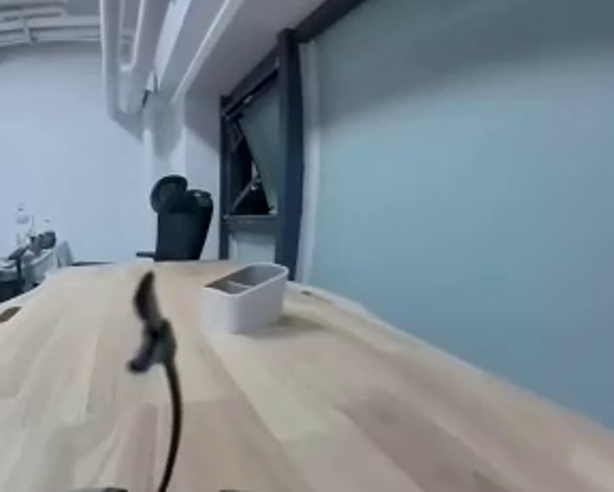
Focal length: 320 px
From the camera's viewpoint, the closer of the spot at x=15, y=109 and the spot at x=393, y=386 is the spot at x=393, y=386.
The 3D distance between the spot at x=246, y=184 and the spot at x=393, y=386 comes to 7.5 feet.
Along the camera's viewing axis, the spot at x=246, y=184 is 8.2 feet out.
The picture puts the spot at x=218, y=216 at a depth of 8.2 feet.
Compared with the spot at x=303, y=67, the spot at x=235, y=58 is farther from the lens by 0.8 feet.
